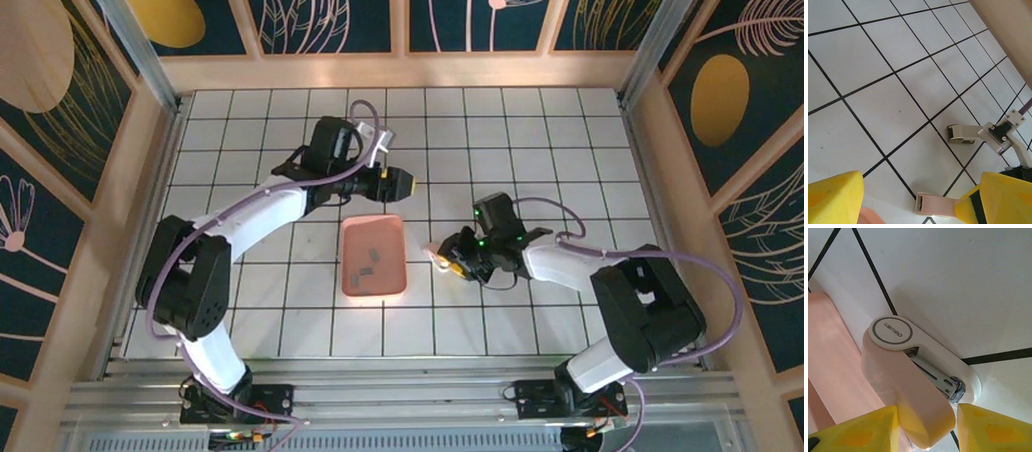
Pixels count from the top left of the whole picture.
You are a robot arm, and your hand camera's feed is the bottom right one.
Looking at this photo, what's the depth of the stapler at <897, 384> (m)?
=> 0.09 m
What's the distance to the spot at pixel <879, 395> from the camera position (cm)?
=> 10 cm
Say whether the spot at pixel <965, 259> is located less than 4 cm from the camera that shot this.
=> Nope
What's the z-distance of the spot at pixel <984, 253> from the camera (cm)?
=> 8 cm
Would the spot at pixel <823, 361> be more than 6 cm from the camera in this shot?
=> Yep
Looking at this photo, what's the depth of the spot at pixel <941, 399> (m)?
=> 0.09 m
